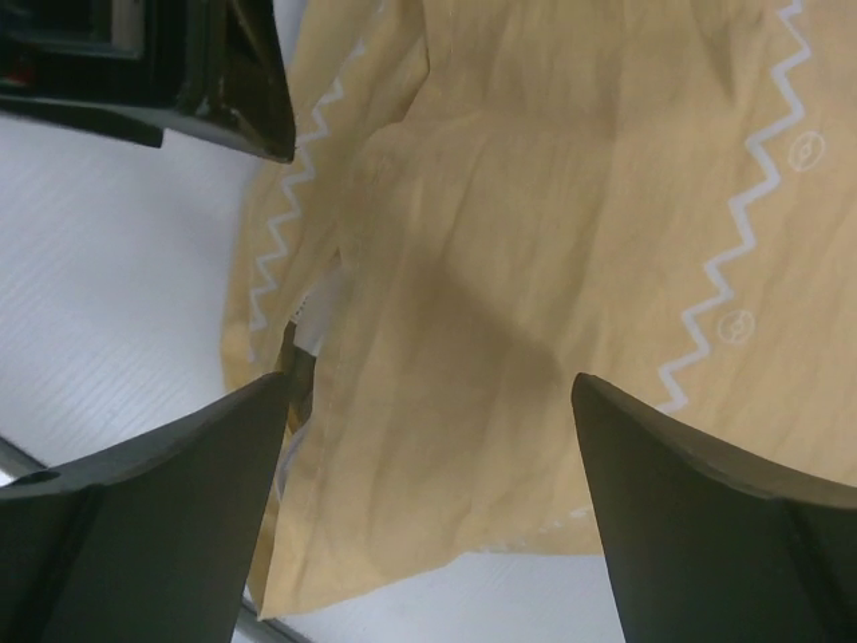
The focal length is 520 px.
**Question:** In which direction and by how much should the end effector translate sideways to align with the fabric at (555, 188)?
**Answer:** Approximately 3.6 centimeters right.

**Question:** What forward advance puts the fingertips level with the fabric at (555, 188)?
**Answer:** I'd say 4.2 centimeters.

